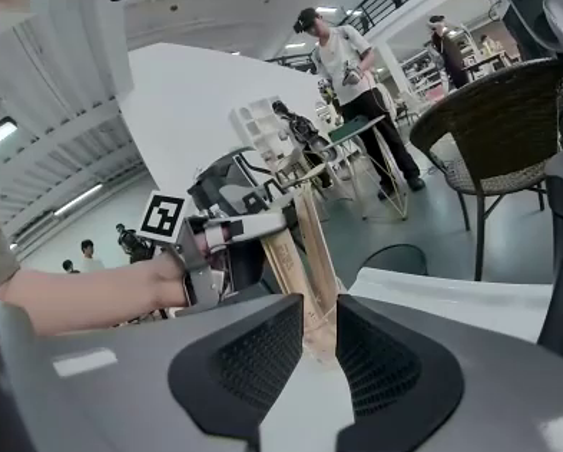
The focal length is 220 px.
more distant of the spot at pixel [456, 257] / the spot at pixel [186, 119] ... The spot at pixel [186, 119]
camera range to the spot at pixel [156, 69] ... 8.2 feet
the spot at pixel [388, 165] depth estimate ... 4.9 feet
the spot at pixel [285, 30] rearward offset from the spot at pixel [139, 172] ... 3.5 feet
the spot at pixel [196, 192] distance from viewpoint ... 7.9 feet
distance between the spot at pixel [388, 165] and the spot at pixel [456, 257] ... 3.2 feet
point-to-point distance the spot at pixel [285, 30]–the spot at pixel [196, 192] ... 20.6 feet
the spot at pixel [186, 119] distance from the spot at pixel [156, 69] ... 3.2 feet
